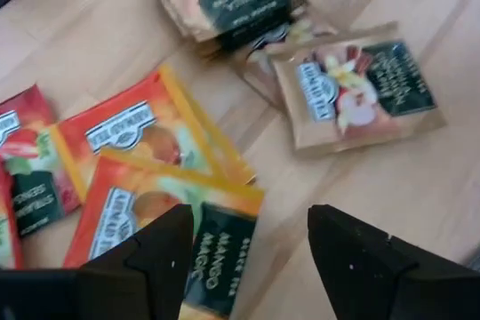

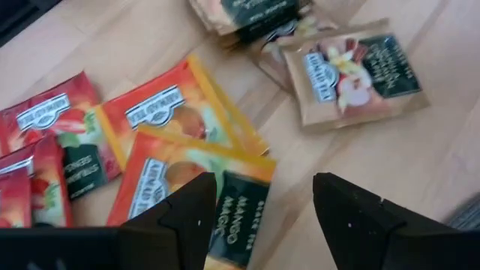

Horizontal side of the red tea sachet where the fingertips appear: right
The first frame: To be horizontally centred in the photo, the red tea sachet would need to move right.
